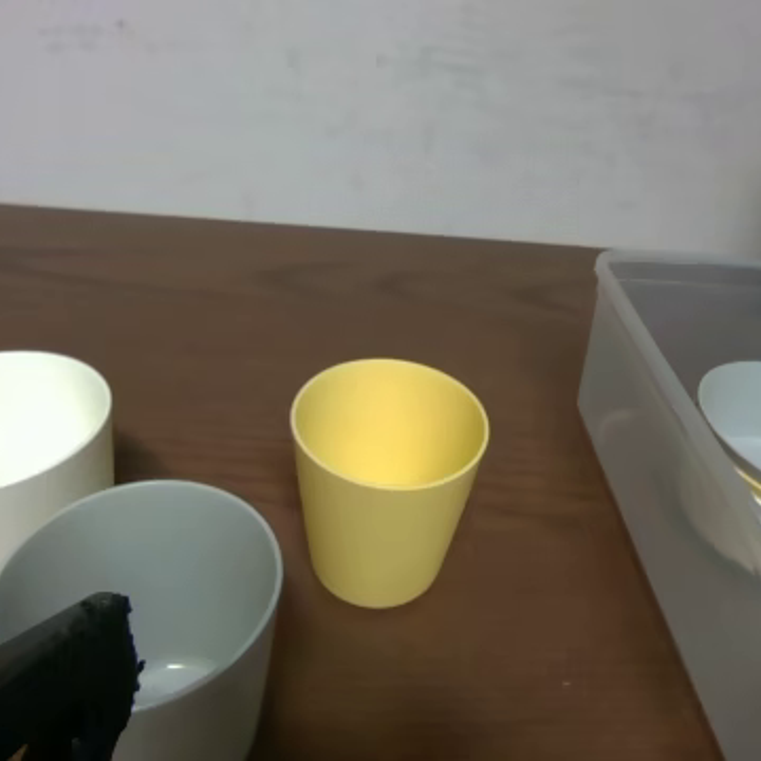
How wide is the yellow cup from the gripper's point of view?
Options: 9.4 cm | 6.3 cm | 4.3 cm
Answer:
6.3 cm
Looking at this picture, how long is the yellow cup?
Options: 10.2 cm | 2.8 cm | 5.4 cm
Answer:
10.2 cm
